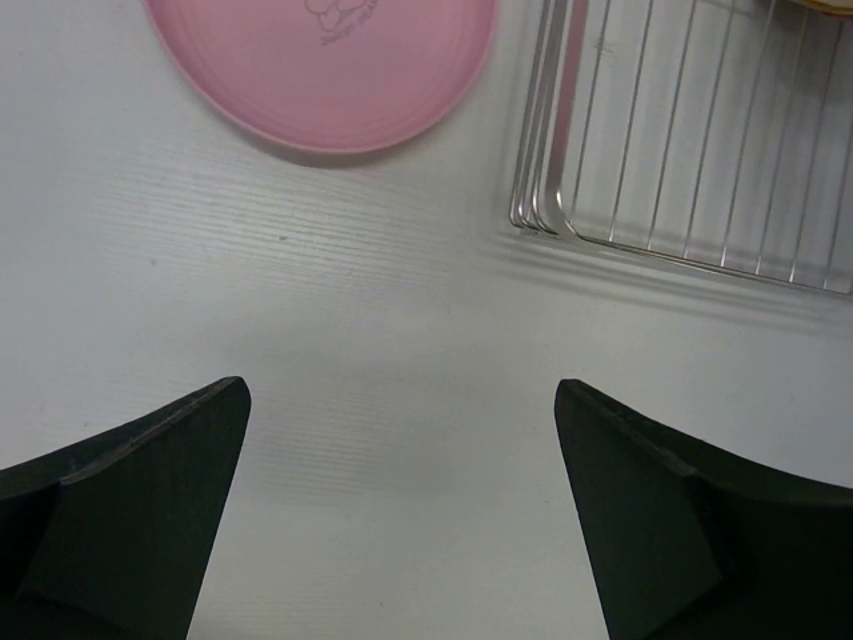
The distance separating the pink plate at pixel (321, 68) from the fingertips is 9.5 inches.
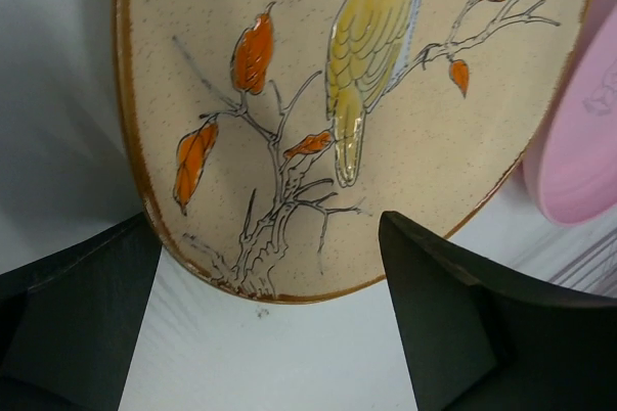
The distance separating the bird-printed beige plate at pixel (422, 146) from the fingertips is 3.3 inches.
